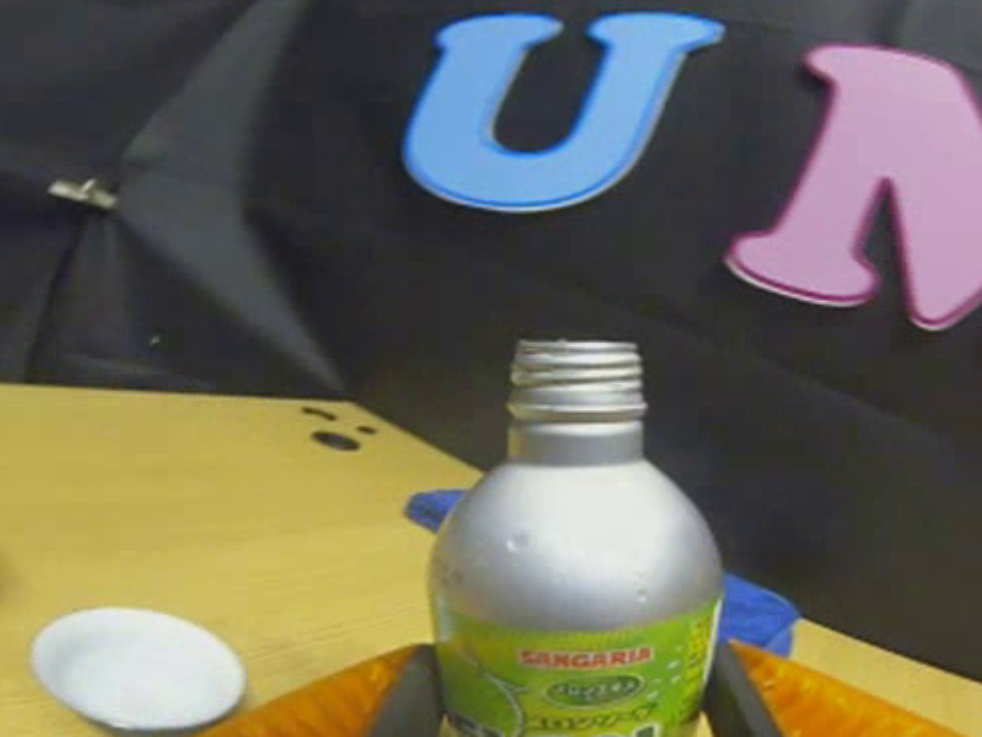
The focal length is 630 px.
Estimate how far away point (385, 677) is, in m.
0.124
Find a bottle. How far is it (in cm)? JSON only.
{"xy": [572, 627], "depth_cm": 10.4}
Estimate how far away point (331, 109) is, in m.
0.506
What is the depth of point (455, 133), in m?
0.535
